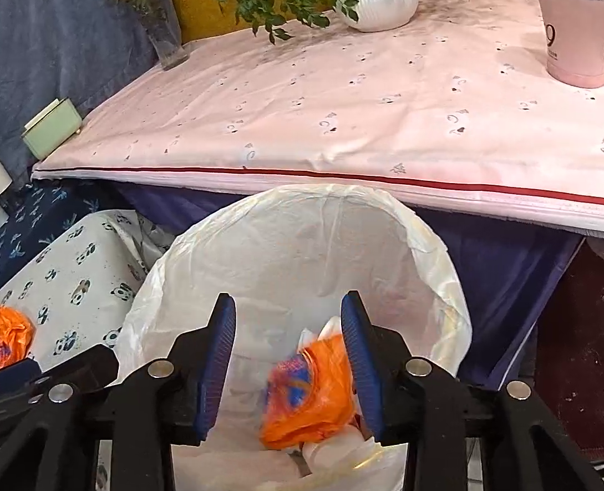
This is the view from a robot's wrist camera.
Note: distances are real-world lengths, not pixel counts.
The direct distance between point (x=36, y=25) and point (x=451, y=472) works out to 129.7 cm.
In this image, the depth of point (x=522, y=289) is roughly 47.1 cm.
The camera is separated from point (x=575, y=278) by 41.0 cm.
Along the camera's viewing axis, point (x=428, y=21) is 48.5 cm out.
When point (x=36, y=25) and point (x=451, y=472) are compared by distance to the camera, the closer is point (x=451, y=472).
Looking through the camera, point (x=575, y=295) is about 39.5 cm away.
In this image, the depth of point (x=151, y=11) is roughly 83.4 cm.
